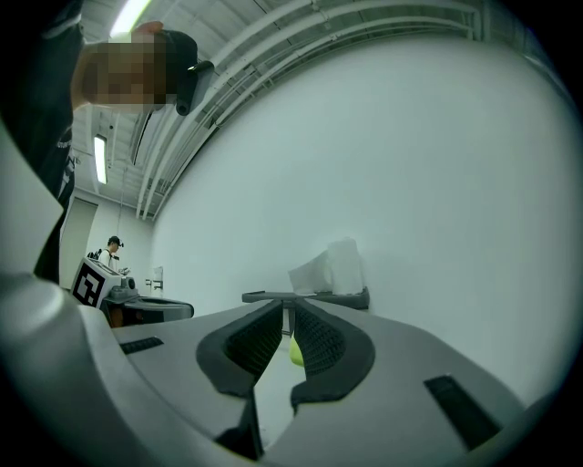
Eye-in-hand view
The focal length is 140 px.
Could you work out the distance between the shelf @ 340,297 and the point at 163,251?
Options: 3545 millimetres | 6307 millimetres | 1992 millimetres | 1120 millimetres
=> 1992 millimetres
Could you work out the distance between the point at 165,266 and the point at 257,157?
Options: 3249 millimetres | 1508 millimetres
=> 1508 millimetres
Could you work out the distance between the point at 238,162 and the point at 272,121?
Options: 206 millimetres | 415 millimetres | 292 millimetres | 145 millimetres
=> 292 millimetres
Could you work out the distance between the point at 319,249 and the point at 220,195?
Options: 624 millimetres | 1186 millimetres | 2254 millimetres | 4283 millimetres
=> 624 millimetres
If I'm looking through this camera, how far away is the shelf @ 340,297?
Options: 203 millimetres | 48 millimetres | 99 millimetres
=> 203 millimetres
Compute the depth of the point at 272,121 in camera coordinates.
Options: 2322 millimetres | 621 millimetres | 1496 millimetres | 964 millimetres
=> 621 millimetres
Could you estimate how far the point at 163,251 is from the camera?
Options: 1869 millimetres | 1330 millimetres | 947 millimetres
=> 1330 millimetres
